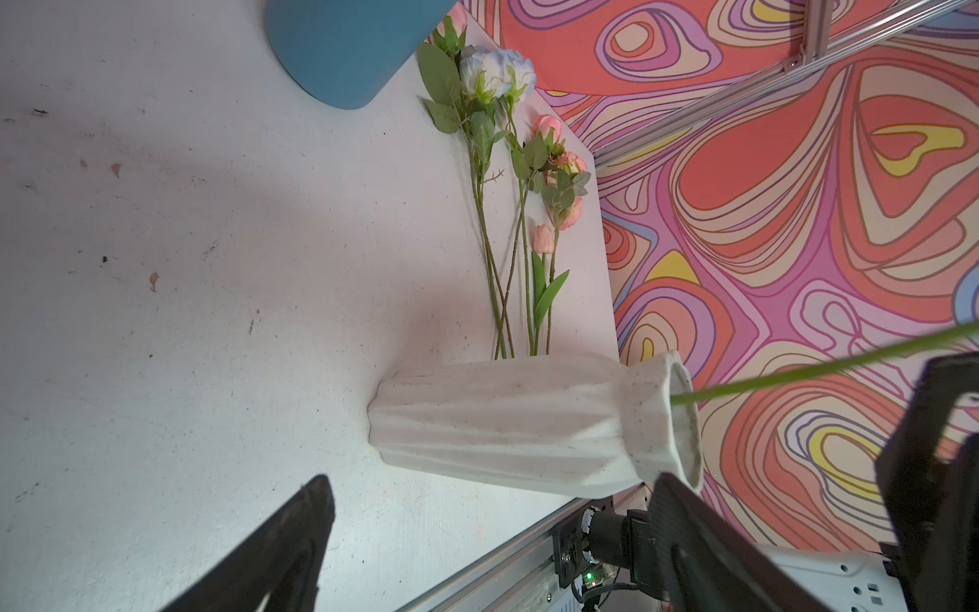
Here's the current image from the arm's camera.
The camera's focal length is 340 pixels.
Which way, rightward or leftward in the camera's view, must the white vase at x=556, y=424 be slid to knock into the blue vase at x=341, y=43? leftward
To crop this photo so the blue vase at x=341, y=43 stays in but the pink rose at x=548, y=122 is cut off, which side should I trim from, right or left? right
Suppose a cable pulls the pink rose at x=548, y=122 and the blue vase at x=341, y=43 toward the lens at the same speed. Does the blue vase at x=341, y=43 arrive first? yes
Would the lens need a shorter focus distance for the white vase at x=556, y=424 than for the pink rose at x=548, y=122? yes
